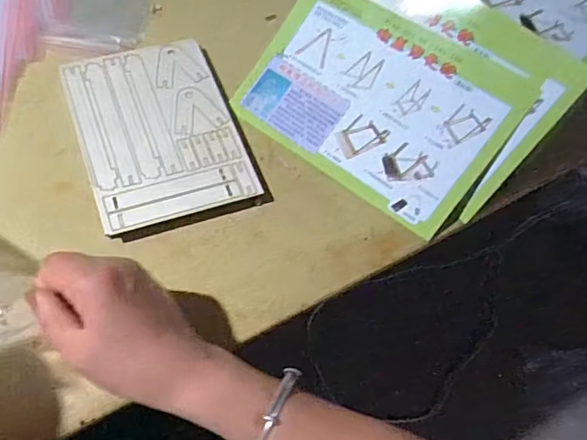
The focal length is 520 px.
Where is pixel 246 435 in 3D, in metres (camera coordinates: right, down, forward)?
(-0.028, 0.128, 0.298)

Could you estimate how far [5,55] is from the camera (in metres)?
0.467

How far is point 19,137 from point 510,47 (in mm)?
412

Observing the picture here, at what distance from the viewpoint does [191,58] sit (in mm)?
489

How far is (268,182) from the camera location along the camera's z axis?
453 mm

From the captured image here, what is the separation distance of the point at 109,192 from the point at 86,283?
5.09 inches

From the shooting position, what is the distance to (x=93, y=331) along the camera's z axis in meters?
0.290

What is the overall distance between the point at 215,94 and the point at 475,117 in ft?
0.722

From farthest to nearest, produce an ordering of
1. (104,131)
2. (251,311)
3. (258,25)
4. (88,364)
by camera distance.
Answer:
(258,25), (104,131), (251,311), (88,364)

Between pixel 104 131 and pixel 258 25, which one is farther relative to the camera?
pixel 258 25

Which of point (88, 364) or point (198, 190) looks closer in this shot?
point (88, 364)

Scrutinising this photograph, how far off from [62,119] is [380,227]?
0.957 ft

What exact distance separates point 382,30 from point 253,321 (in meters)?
0.271

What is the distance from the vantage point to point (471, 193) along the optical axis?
458 mm

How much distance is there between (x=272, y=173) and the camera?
45.8 centimetres

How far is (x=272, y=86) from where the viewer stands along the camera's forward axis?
48.6cm

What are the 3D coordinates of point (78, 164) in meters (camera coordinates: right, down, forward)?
(-0.183, -0.047, 0.427)

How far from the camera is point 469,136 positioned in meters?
0.449

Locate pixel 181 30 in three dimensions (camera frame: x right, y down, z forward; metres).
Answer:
(-0.114, -0.188, 0.526)

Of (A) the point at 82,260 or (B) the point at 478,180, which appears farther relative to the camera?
(B) the point at 478,180

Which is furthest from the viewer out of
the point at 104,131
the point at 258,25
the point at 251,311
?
the point at 258,25

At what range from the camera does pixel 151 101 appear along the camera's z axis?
45.7cm

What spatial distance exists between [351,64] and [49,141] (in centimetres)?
27.1
